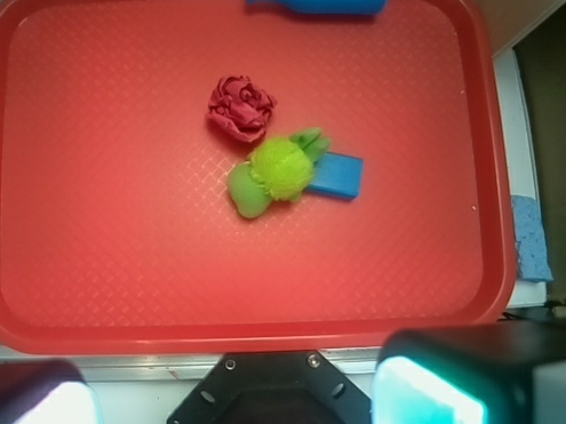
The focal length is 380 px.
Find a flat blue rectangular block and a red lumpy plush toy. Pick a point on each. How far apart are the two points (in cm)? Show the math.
Flat blue rectangular block: pixel (336, 176), depth: about 28.1 cm
Red lumpy plush toy: pixel (240, 108), depth: about 26.0 cm
Offset in the image plane: about 8.4 cm
Depth offset = 28.1 - 26.0 = 2.1 cm
Distance = sqrt(offset in the image plane^2 + depth offset^2) = sqrt(8.4^2 + 2.1^2) = 8.7 cm
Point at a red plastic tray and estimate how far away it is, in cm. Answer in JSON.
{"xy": [122, 281], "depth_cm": 28.8}
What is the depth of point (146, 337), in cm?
27.8
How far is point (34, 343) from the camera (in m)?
0.274
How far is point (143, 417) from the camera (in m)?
0.284
